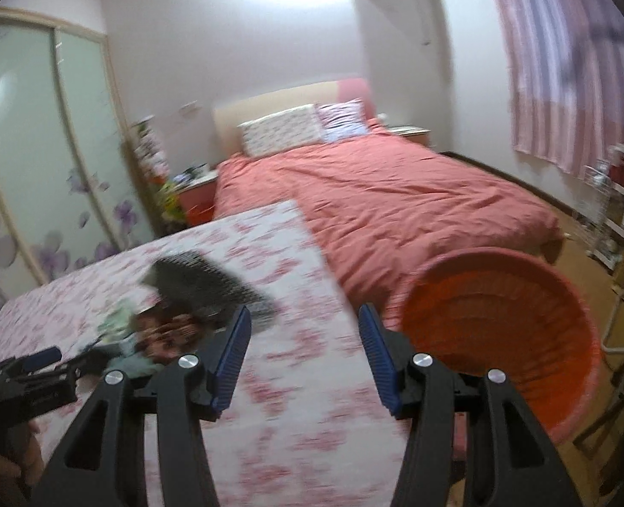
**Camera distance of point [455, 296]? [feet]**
Roughly 1.1 ft.

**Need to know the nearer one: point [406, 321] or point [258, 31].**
Point [406, 321].

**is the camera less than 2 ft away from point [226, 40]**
No.

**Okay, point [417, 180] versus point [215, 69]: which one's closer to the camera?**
Point [417, 180].

